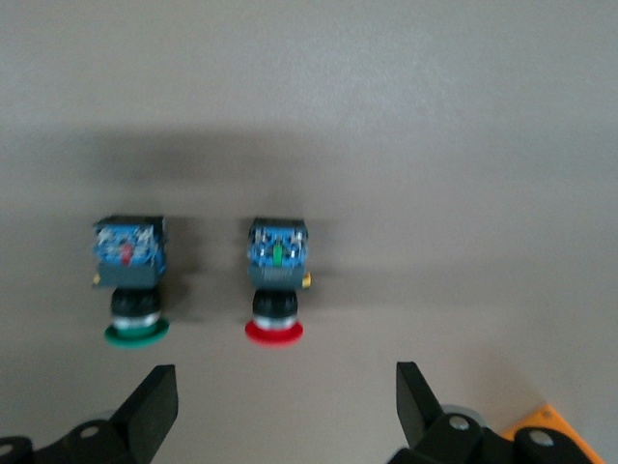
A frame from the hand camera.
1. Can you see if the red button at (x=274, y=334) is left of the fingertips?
yes
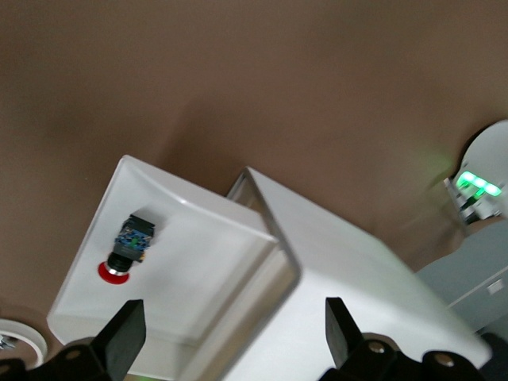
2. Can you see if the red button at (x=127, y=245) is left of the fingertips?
yes
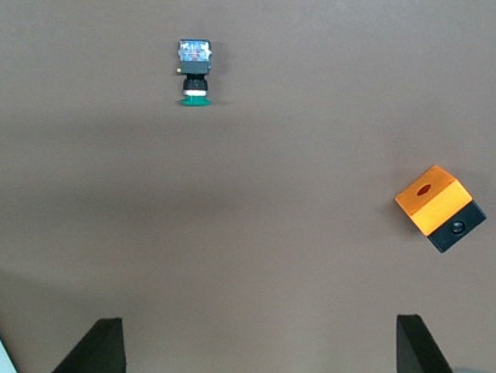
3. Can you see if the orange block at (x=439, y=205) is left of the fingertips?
no
